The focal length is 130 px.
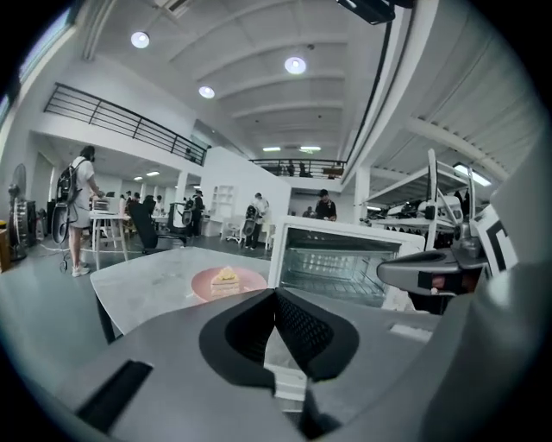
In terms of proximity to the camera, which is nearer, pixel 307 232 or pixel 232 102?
pixel 307 232

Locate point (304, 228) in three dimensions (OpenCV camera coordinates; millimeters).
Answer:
(71, 18, 322)

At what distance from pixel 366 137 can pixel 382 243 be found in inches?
111.99

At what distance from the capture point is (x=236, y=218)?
4347 mm

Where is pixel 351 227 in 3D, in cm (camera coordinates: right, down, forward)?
(18.9, 1.5, 29.9)

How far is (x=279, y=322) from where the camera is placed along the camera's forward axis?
0.09 meters

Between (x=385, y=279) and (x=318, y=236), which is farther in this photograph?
(x=318, y=236)

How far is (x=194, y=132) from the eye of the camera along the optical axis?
4.44m

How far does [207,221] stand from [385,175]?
5.80 metres

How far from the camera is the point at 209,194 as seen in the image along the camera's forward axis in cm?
463.2

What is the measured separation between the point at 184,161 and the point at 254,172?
279.7 cm

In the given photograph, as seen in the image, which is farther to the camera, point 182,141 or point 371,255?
point 182,141

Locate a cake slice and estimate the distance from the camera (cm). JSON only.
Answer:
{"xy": [226, 275], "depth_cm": 38.8}

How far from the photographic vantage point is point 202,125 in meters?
4.50

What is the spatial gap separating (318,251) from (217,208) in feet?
15.51

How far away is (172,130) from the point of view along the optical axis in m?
3.44

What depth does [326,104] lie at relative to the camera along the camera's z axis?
380.6 centimetres

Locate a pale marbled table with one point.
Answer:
(146, 287)

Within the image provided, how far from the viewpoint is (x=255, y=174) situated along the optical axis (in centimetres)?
446.1
